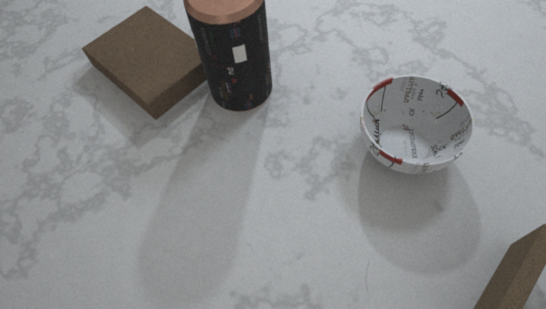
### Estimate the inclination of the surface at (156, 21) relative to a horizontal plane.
0°

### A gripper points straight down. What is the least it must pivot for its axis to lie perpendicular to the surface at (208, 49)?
90°

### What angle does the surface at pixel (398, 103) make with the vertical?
33°

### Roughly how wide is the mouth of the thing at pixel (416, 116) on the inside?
9.0 centimetres

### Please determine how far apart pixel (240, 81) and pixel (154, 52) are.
11.9 centimetres

